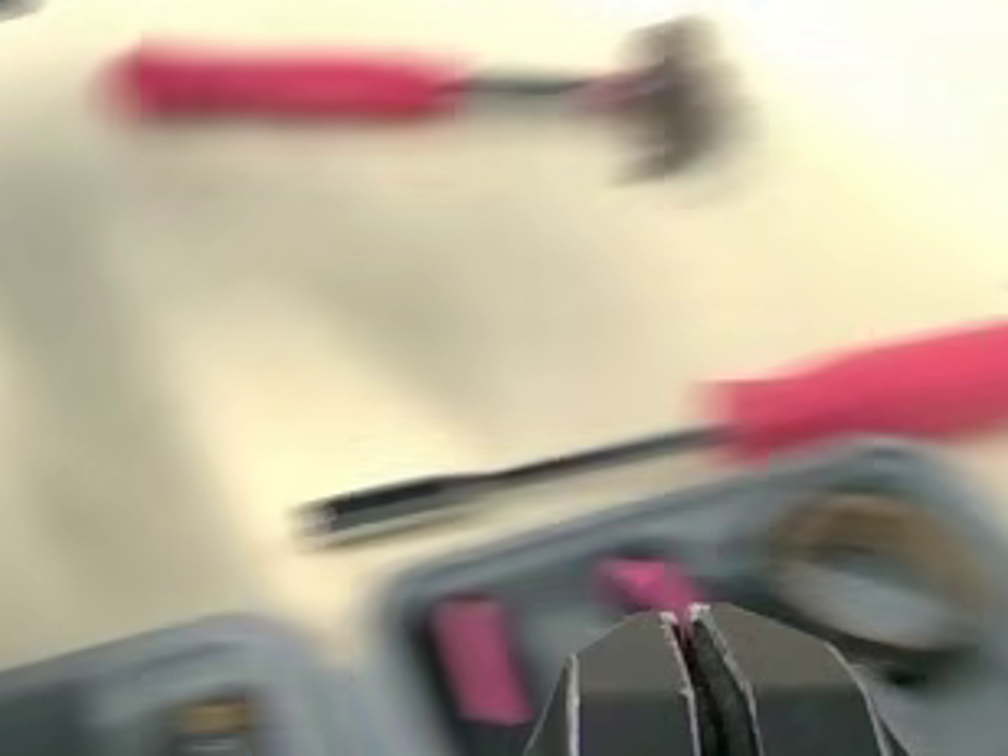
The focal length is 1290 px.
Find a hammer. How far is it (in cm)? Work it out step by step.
Location: (666, 93)
Opposite edges: (144, 121), (716, 95)
Span in pixels = sqrt((716 - 144)^2 + (121 - 95)^2) = 573 px
Actual span: about 17.6 cm
Distance from the camera = focal length * actual span / span in pixels = 1290 * 17.6 / 573 = 39.6 cm
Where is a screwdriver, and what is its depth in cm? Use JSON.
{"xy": [963, 381], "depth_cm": 27.8}
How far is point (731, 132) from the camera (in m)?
0.397
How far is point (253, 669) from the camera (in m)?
0.209
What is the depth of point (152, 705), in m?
0.203
